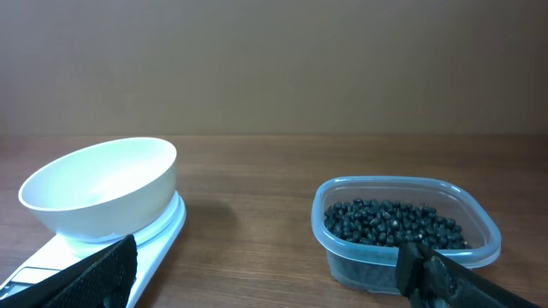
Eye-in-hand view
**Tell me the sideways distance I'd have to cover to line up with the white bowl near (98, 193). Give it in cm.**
24.2 cm left

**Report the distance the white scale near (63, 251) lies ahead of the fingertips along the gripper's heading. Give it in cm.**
~16.9 cm

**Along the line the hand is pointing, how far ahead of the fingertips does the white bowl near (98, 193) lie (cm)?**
~25.2 cm

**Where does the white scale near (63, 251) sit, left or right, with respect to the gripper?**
Left

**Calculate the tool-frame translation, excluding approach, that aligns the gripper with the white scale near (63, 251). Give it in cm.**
24.2 cm left / 16.5 cm down

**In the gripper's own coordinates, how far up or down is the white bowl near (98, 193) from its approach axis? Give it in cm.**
13.9 cm down

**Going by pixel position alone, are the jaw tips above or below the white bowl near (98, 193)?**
Below

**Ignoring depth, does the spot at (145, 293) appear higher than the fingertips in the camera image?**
No

